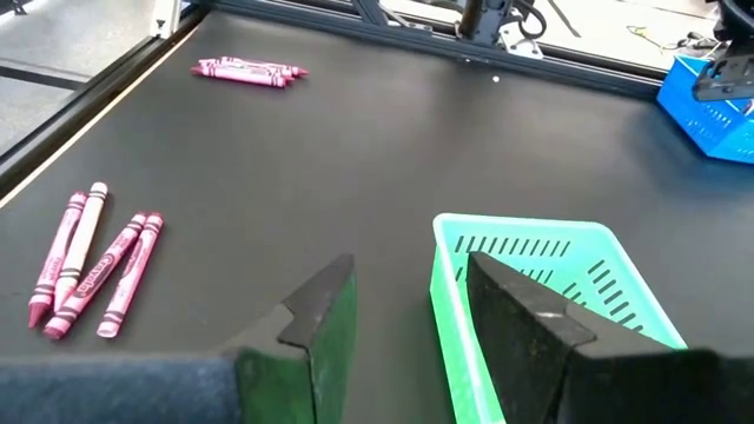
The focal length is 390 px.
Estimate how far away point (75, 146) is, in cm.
28.3
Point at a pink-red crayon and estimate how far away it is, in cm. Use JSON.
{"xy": [239, 75], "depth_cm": 37.4}
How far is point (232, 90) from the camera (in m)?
0.37
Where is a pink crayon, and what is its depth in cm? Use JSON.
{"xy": [116, 310], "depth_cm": 19.5}
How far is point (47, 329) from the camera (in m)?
0.18
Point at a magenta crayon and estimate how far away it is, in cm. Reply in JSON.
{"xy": [55, 329], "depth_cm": 18.4}
